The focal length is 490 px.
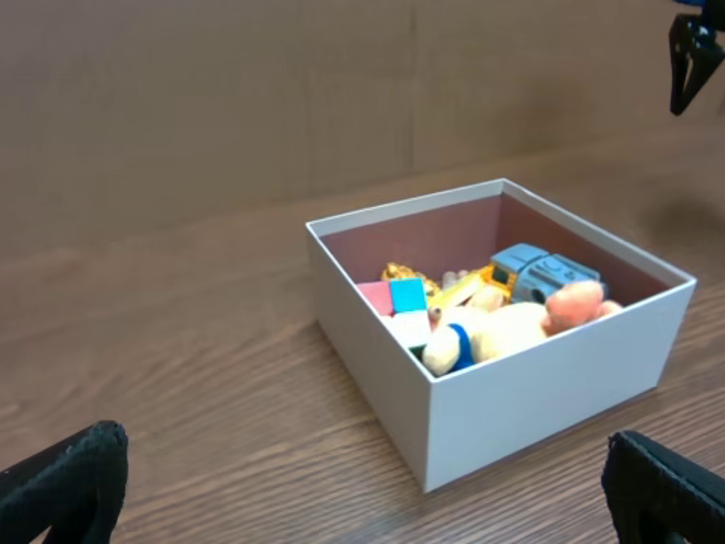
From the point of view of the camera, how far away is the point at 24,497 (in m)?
0.068

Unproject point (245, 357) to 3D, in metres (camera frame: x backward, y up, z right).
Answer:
(-0.390, -0.068, -0.093)

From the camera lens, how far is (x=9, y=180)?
50.2cm

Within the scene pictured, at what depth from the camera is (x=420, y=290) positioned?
0.346m

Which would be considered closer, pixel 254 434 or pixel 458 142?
pixel 254 434

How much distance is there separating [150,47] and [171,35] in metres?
0.024

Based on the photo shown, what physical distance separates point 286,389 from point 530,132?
591 millimetres

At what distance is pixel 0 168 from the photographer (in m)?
0.493

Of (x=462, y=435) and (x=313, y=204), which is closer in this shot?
(x=462, y=435)

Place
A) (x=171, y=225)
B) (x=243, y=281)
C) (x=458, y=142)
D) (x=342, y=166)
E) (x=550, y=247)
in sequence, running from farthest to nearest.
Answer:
(x=458, y=142)
(x=342, y=166)
(x=171, y=225)
(x=243, y=281)
(x=550, y=247)

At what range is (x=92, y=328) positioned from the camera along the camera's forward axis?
1.402 ft

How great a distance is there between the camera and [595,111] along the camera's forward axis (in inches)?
31.03

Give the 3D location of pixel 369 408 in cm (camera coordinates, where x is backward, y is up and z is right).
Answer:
(-33.9, -9.5, 0.5)

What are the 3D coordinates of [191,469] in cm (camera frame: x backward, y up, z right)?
(-30.4, -12.2, -10.6)

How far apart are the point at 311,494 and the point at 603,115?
77.4 centimetres

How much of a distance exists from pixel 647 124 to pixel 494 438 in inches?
31.22

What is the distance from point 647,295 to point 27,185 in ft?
1.903

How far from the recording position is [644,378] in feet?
1.083

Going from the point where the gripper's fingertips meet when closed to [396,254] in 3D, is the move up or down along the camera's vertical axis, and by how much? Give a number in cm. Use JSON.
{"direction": "up", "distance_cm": 4.9}

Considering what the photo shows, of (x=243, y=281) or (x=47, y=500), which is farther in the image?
(x=243, y=281)

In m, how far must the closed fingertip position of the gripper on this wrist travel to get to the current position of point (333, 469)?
0.224

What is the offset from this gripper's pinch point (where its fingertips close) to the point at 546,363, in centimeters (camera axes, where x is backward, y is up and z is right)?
(-17.0, -1.6, 10.0)

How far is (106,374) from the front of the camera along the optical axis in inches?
14.92

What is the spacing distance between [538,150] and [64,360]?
69.1cm

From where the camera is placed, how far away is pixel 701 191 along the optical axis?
619mm

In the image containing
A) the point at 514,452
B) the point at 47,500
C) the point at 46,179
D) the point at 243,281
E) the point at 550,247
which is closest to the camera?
the point at 47,500

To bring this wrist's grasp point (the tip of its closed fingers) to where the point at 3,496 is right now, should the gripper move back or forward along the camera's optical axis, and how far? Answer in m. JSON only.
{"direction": "back", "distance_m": 0.030}
